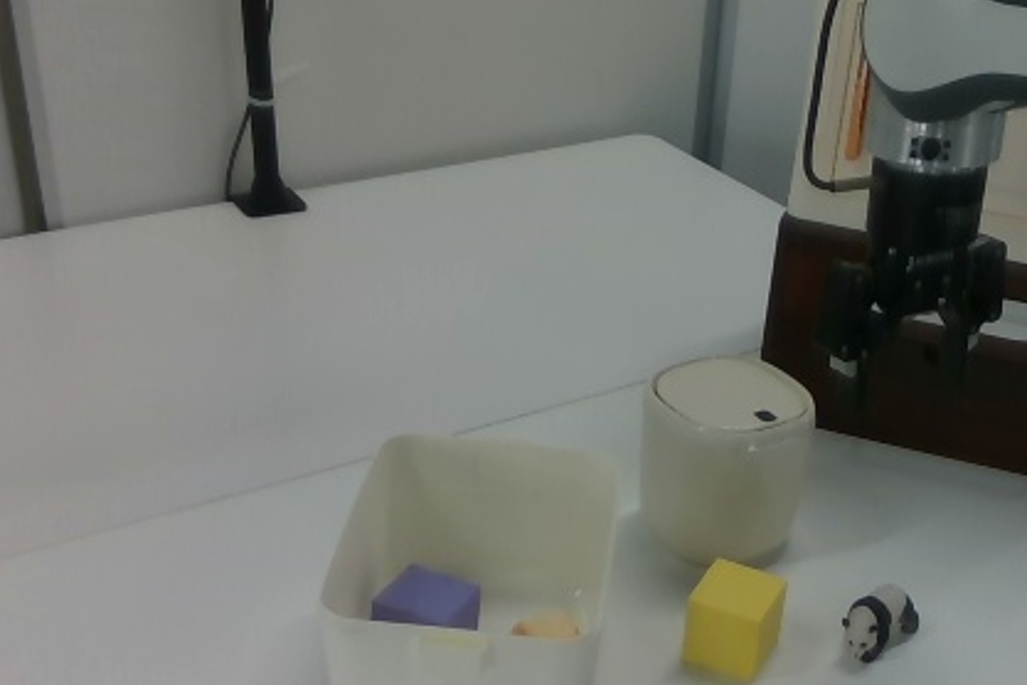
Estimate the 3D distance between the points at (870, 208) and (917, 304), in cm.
7.3
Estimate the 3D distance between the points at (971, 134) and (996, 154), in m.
0.03
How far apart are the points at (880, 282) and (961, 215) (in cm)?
6.6
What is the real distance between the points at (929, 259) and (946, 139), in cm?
9.5
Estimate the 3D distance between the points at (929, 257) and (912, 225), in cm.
4.3
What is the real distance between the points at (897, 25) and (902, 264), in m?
0.22
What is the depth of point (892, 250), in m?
0.97
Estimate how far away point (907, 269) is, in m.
0.98
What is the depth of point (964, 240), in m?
0.96
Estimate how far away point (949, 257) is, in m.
1.00
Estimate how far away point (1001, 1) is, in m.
0.75
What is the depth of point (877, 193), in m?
0.96
